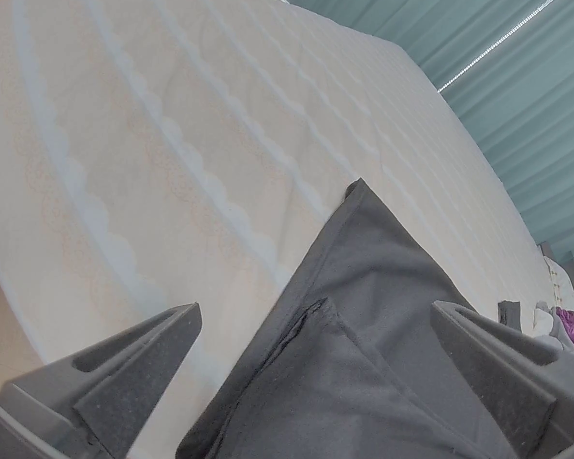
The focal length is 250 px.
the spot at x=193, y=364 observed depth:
13.7 centimetres.
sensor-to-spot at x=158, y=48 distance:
19.3 centimetres.
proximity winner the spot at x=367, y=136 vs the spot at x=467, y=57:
The spot at x=367, y=136.
